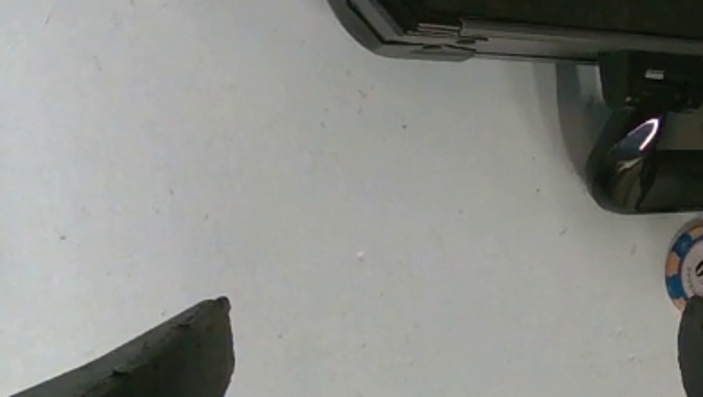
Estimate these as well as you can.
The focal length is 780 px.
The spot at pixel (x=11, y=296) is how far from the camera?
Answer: 0.227 m
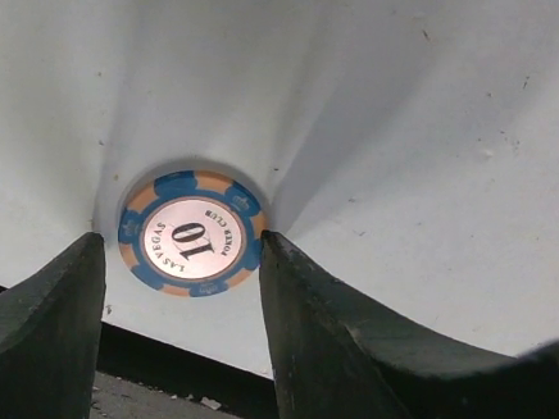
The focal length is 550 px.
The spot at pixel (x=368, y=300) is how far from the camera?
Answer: 0.103 m
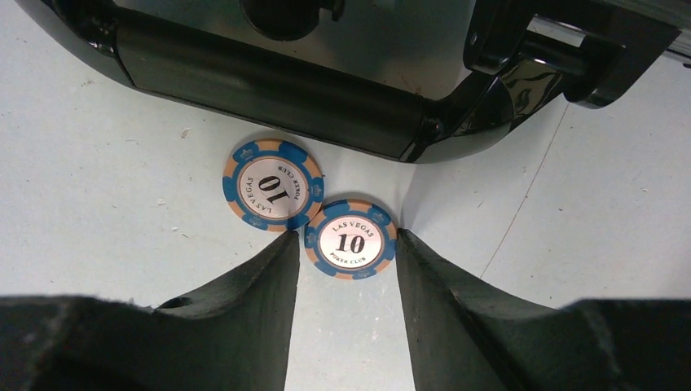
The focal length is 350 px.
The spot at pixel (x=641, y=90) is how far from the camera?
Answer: 0.121 m
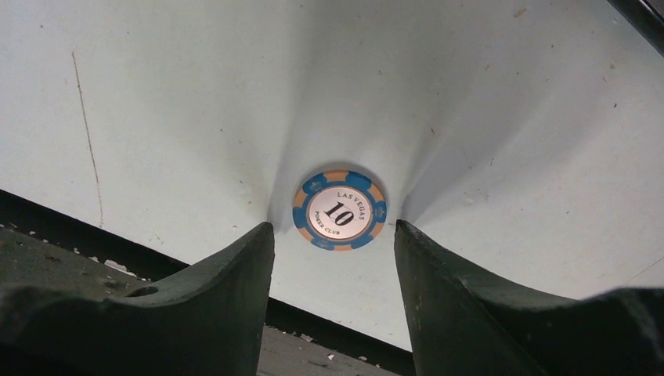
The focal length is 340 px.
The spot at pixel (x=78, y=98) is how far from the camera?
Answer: 0.123 m
